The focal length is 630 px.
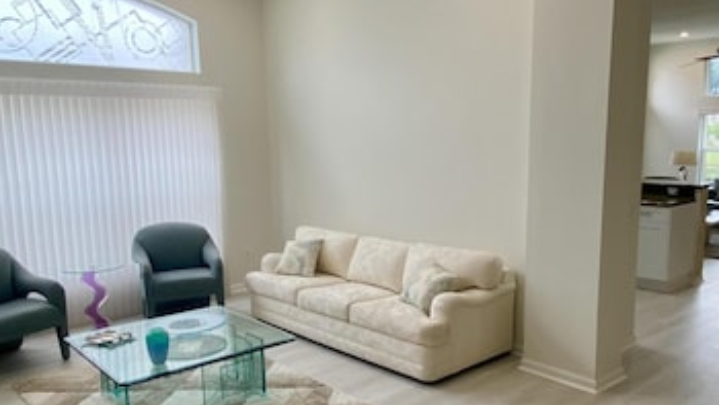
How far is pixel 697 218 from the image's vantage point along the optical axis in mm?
6696

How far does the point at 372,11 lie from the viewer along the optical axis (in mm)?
5489

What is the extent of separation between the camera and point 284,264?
18.3ft

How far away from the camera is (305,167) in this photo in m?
6.46

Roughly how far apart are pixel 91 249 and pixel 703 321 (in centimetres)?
544

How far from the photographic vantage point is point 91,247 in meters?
5.73

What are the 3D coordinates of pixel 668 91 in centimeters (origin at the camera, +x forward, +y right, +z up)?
(1217, 610, 217)

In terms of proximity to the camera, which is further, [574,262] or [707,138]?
[707,138]

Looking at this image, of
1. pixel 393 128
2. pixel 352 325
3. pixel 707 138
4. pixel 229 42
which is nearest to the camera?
pixel 352 325

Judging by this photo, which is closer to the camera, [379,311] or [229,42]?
[379,311]

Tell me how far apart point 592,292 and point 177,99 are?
4.21 meters

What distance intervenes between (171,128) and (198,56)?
29.7 inches

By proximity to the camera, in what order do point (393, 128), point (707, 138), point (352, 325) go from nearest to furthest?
1. point (352, 325)
2. point (393, 128)
3. point (707, 138)

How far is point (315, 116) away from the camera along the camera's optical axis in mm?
6270

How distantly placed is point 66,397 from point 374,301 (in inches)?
83.1

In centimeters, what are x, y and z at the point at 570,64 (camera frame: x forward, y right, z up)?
(388, 131, 85)

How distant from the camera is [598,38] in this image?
12.2 feet

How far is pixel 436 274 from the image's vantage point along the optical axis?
4.38 metres

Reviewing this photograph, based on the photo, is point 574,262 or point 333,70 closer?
point 574,262

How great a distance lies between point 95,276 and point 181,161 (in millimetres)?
1337

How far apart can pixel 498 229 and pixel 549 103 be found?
1.06m

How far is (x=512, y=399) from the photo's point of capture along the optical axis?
12.4 ft

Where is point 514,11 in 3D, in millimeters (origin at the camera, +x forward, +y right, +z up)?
(4357, 1079, 1311)
